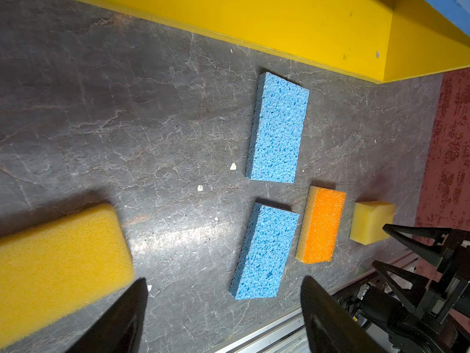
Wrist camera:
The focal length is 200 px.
Input: Nudge the blue sponge at (272, 227) a little leftward in the picture: are the thick yellow sponge at (17, 281) and the blue sponge at (272, 227) then closer together or further apart?
Output: closer together
Input: A mislabeled point sits on the blue sponge at (272, 227) although it was supposed to mark the thick yellow sponge at (17, 281). Is the mistake an offset to the left or right?
Output: right
Input: If a photographer sorted just the thick yellow sponge at (17, 281) and the blue sponge at (272, 227) into near and far layers, would the thick yellow sponge at (17, 281) go in the foreground or the background?
Output: the foreground
